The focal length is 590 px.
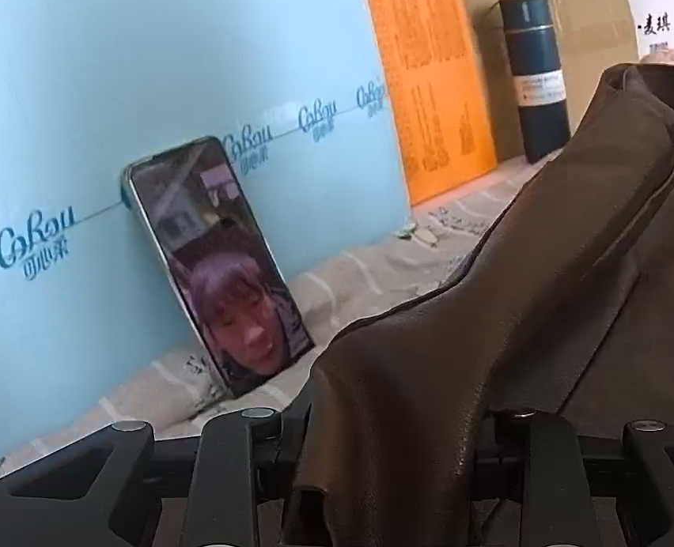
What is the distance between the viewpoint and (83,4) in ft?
0.987

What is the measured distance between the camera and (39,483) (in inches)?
3.12

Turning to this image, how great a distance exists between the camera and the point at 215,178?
1.207 ft

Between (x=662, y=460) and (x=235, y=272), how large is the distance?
0.312m

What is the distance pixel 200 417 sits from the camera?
0.322m

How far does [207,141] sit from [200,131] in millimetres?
18

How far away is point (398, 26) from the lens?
630 millimetres

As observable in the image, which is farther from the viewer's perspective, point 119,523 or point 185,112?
point 185,112

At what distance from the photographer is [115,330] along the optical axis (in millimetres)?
332

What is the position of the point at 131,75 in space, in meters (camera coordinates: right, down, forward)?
(-0.129, -0.120, 0.335)

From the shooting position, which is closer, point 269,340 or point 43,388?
point 43,388

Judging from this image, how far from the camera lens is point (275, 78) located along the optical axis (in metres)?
0.438

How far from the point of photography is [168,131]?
361 millimetres

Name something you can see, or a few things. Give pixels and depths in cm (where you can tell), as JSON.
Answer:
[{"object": "phone", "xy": [221, 265], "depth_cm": 36.1}, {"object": "brown leather jacket", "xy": [588, 299]}]

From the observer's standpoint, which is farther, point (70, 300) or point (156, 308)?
point (156, 308)

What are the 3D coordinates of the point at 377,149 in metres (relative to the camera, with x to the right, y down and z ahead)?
(0.038, -0.118, 0.551)

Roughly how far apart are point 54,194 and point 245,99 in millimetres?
167

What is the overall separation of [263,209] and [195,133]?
0.079 meters
